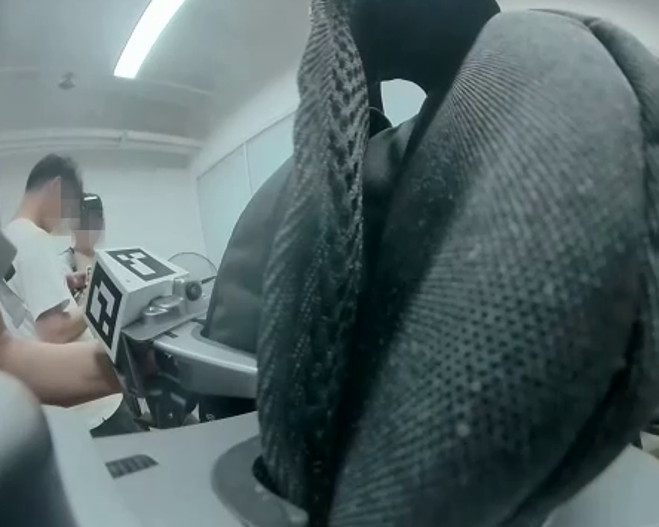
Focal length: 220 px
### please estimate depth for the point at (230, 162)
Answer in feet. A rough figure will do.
8 feet.

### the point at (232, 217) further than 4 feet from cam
Yes.

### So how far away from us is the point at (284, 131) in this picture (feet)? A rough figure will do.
6 feet.

